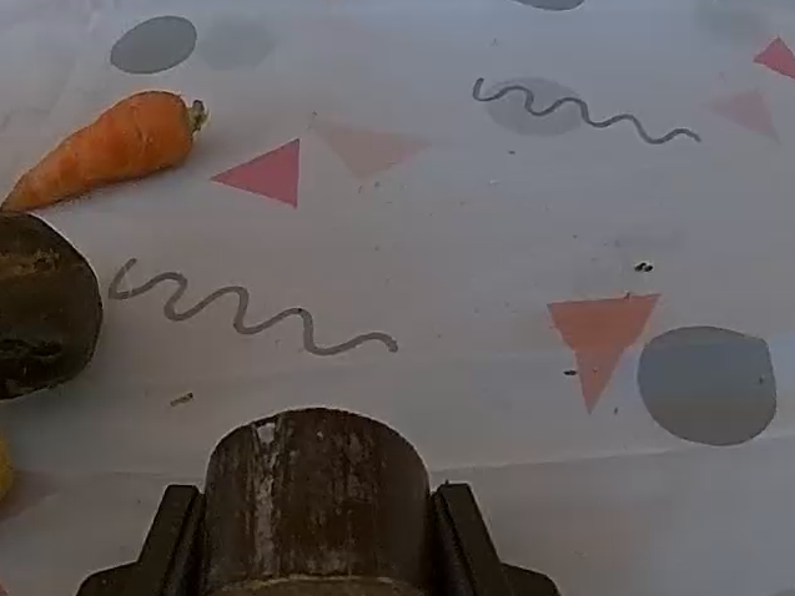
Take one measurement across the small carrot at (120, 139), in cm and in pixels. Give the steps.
True span ~ 4.9 cm
Edges: (30, 168), (204, 114)
Span in the image = sqrt((204 - 30)**2 + (168 - 114)**2) = 182 px
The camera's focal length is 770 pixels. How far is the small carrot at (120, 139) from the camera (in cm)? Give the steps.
Distance = focal length * true span / span in the image = 770 * 4.9 / 182 = 20.7 cm
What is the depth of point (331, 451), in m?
0.103
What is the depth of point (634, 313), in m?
0.154
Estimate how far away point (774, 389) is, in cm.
13.6
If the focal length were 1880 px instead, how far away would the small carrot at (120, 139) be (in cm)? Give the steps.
Distance = focal length * true span / span in the image = 1880 * 4.9 / 182 = 50.6 cm
